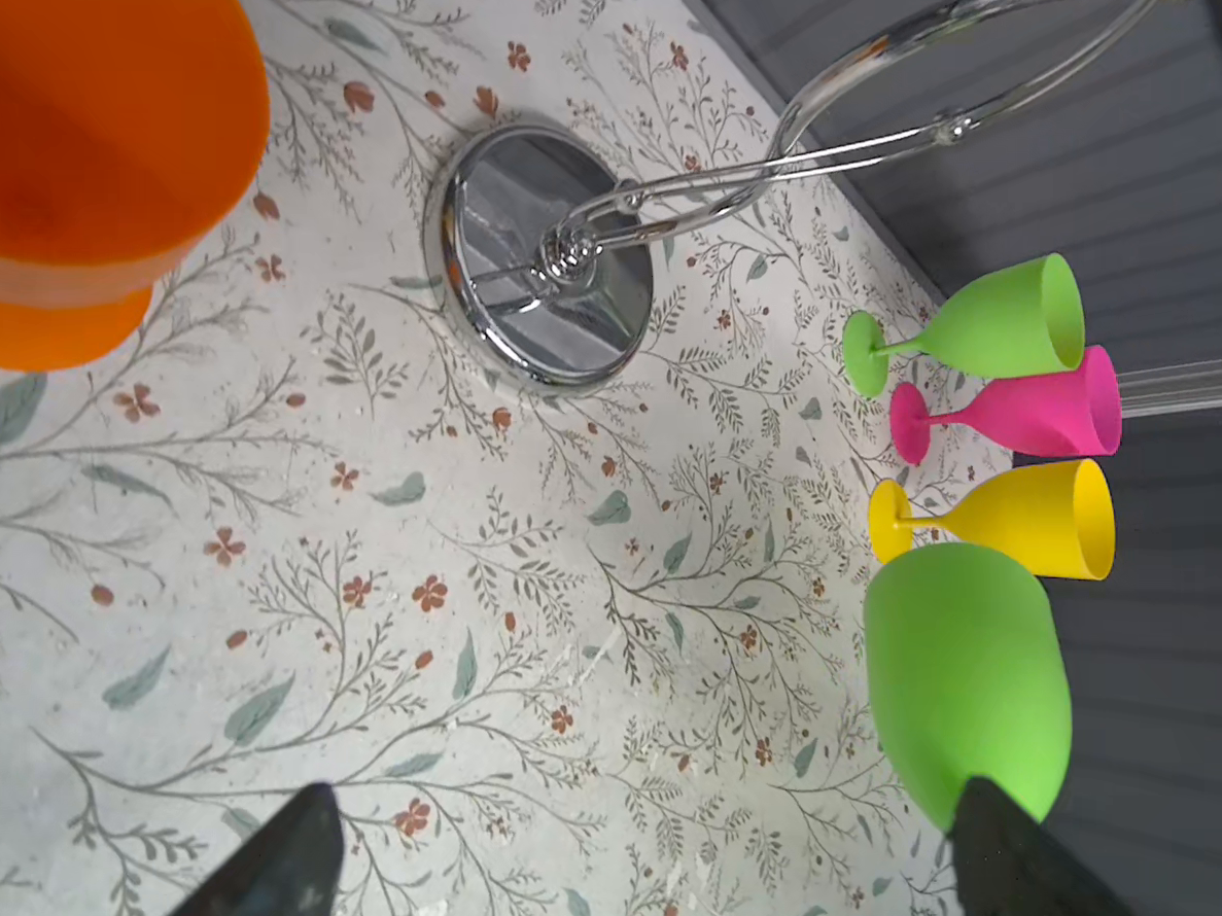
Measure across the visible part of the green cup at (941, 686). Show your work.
True size ≈ 7.6 cm
Edges: (869, 693), (1065, 675)
Size in the image = √((1065 − 869)² + (693 − 675)²) = 197 px
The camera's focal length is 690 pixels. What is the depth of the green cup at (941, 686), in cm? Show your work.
Depth = focal length × true size ÷ size in the image = 690 × 7.6 ÷ 197 = 26.6 cm
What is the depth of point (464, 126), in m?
0.386
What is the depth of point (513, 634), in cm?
37.2
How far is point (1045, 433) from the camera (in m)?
0.562
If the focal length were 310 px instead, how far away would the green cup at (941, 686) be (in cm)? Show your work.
Depth = focal length × true size ÷ size in the image = 310 × 7.6 ÷ 197 = 12.0 cm
